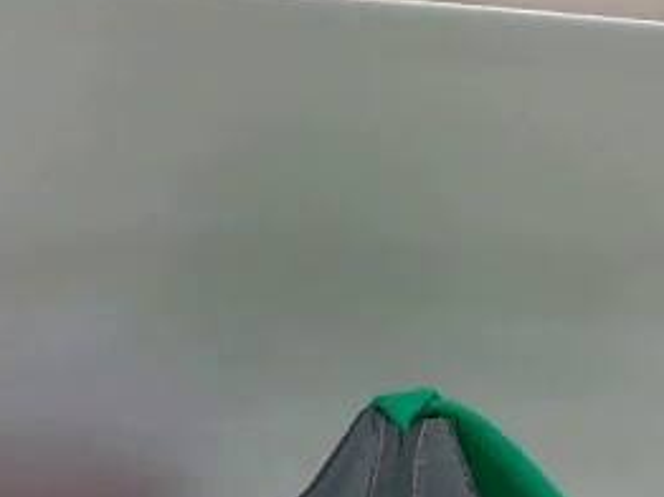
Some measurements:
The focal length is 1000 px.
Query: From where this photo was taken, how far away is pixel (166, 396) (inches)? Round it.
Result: 31 in
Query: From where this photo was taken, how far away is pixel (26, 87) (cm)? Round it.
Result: 68 cm
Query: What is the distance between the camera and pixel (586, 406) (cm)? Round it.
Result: 81 cm
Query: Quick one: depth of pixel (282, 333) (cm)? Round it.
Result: 77 cm
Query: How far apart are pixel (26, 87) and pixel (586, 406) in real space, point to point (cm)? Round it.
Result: 49 cm
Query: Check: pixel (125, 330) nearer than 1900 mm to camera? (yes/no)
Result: yes
